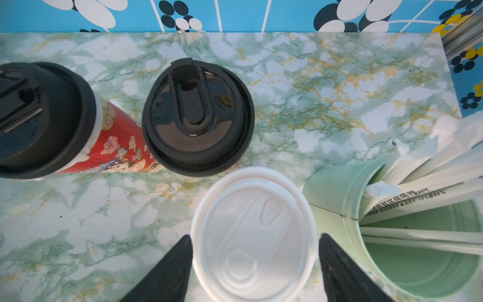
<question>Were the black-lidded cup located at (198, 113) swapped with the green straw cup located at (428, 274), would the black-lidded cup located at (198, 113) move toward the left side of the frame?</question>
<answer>no</answer>
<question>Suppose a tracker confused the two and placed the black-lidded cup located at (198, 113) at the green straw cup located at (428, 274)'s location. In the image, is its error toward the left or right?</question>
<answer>right</answer>
